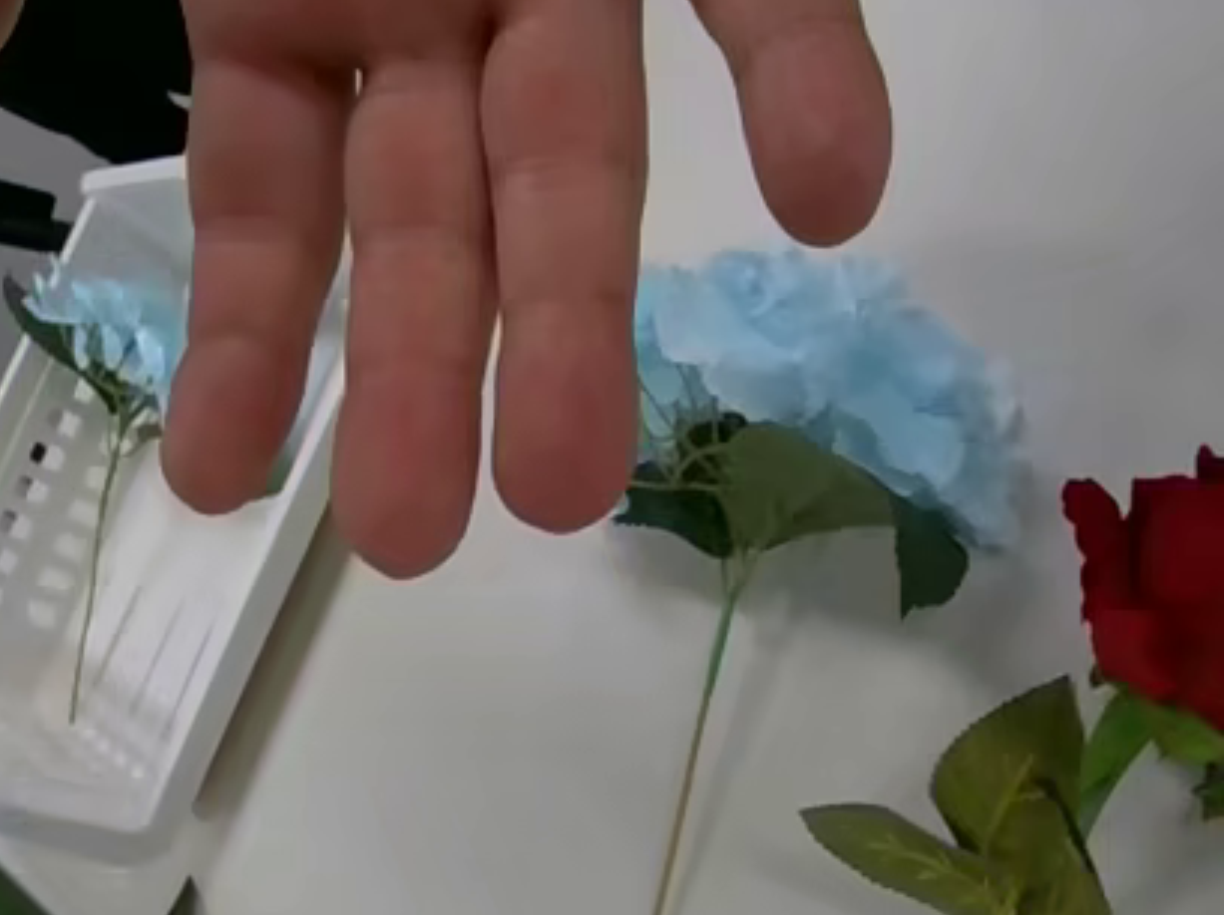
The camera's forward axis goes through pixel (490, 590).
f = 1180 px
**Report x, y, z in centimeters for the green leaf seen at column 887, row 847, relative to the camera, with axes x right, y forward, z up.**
(10.7, 31.6, -6.9)

